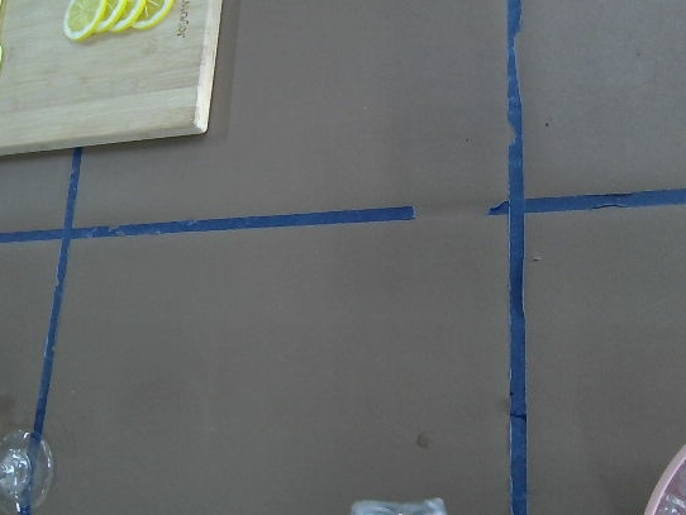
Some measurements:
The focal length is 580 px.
Is pixel 109,68 set back farther from the camera than pixel 381,157? Write 1 for yes and 0 for no.
1
ok so pixel 139,182 and pixel 584,397, which one is further away from the camera in this shot
Tell me briefly.
For pixel 139,182 versus pixel 584,397, the deeper object is pixel 139,182.
What's the range from the camera to pixel 660,198? Use a full sentence.
As far as I can tell, pixel 660,198 is 0.369 m from the camera.
